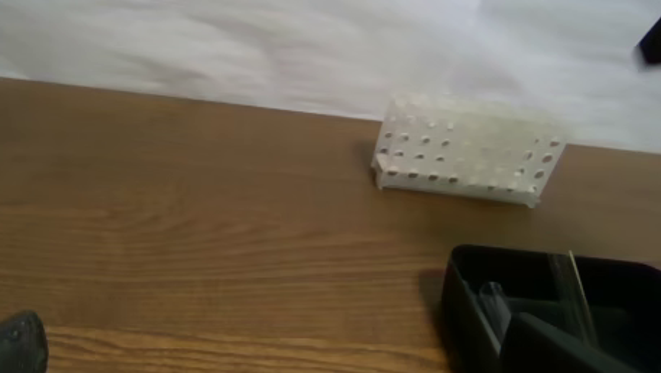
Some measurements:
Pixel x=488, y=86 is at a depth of 26.2 inches.
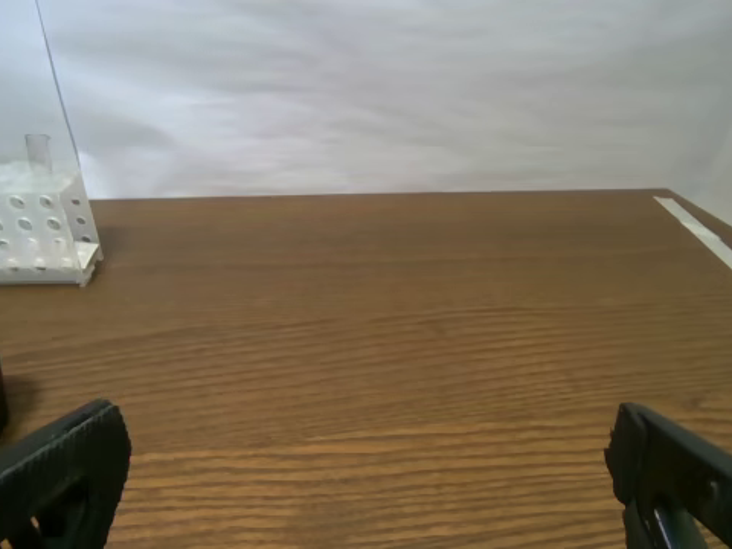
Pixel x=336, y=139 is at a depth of 23.8 inches.
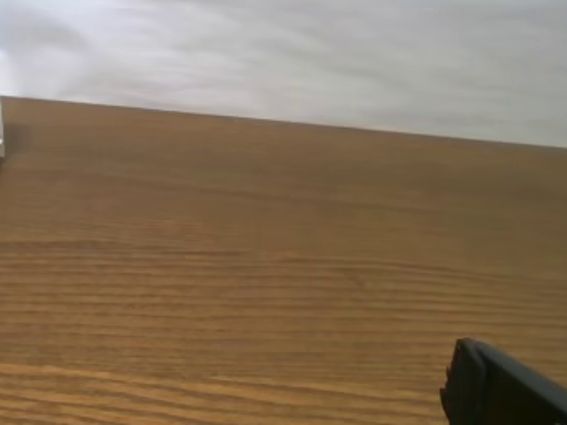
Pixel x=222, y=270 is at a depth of 15.7 inches.
